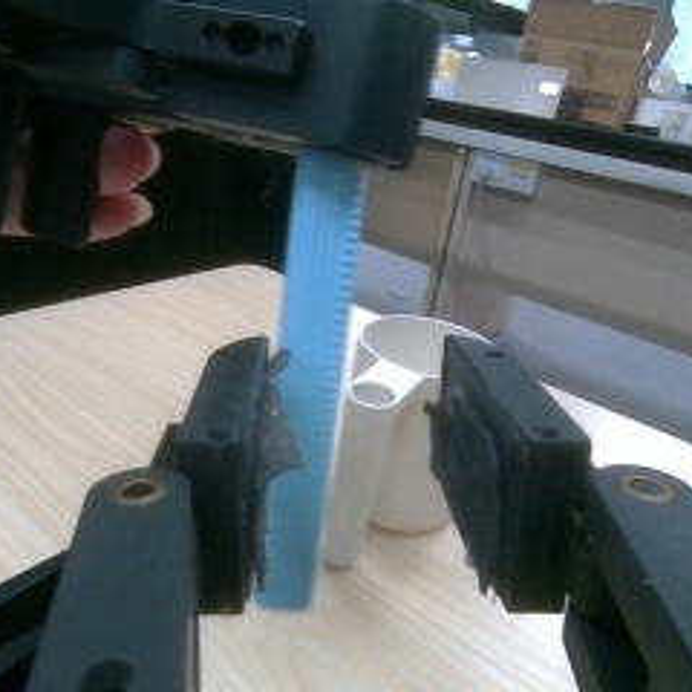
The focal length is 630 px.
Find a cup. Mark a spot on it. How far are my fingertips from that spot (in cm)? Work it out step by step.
Where the fingertips would meet: pixel (348, 382), depth: about 11.2 cm
Cup: pixel (390, 387), depth: about 26.9 cm
Ahead = object depth - fingertip depth = 26.9 - 11.2 = 15.7 cm
Right of the fingertips: about 3.0 cm
Down from the fingertips: about 1.1 cm
Total distance = sqrt(ahead^2 + right^2 + down^2) = sqrt(15.7^2 + 3.0^2 + 1.1^2) = 16.0 cm
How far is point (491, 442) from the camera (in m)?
0.083
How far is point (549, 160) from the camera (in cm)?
125.5
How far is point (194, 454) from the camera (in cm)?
7.3
